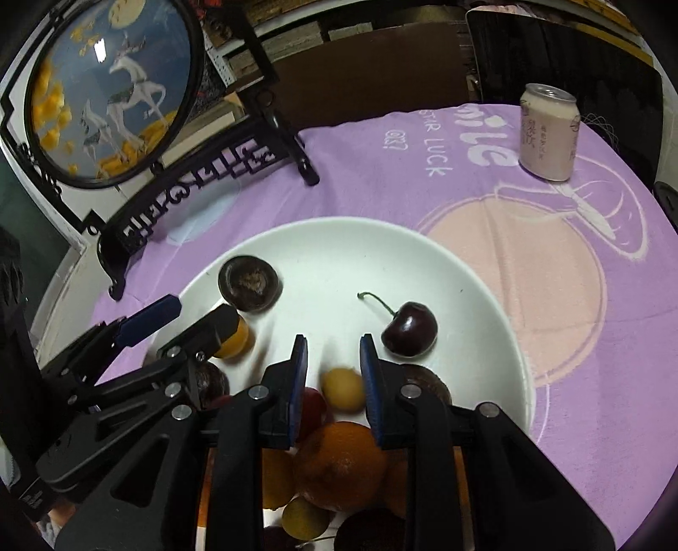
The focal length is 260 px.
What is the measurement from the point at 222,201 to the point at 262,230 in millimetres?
144

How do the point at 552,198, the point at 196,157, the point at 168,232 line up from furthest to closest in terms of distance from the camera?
the point at 168,232 > the point at 196,157 > the point at 552,198

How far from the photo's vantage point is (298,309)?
0.611 feet

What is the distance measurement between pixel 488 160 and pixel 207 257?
340 mm

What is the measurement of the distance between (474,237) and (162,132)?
0.38m

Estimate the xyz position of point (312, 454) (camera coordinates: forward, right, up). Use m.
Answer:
(0.092, -0.010, -0.076)

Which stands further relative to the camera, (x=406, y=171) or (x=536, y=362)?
(x=406, y=171)

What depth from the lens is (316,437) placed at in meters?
0.10

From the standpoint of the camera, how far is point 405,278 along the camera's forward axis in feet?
0.52

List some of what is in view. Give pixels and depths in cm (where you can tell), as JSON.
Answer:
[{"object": "white plate", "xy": [339, 225], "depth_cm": 18.3}, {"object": "yellow kumquat", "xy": [235, 341], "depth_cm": 16.6}, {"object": "stemmed cherry", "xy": [409, 335], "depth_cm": 12.6}, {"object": "pink drink can", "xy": [549, 134]}]

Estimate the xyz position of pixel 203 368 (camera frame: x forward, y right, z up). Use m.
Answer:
(0.155, -0.090, -0.063)

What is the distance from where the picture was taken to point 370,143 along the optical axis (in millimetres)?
313

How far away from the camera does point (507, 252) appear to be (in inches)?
6.29

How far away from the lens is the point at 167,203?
12.95 inches

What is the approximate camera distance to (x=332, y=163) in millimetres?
307

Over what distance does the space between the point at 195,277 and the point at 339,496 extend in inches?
7.56

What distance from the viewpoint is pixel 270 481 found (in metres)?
0.09

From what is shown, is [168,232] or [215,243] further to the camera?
[168,232]
